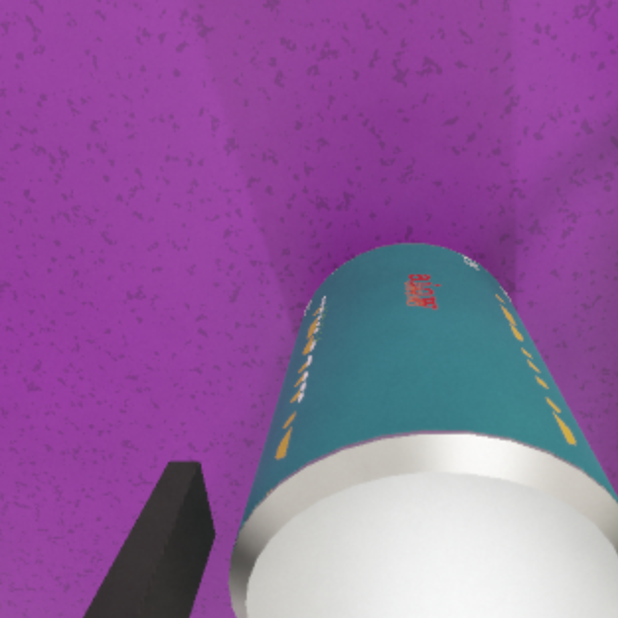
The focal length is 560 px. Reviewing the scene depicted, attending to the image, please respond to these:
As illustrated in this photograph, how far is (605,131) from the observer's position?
16.1 cm

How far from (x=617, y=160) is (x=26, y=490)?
0.816 feet

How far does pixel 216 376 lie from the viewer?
20.6cm

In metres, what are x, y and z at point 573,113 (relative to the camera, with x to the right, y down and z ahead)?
(0.075, -0.054, 0.160)

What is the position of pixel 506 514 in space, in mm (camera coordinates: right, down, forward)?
(30, 31, 81)

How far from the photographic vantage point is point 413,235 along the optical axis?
0.18 meters

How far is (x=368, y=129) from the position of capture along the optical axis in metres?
0.17

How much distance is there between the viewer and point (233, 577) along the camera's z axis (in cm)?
9.6

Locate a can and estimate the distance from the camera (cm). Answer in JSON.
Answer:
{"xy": [429, 506], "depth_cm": 8.2}

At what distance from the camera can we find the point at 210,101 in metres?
0.17

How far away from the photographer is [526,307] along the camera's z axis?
7.18 inches

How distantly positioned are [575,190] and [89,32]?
14.3cm

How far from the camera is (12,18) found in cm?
17.0
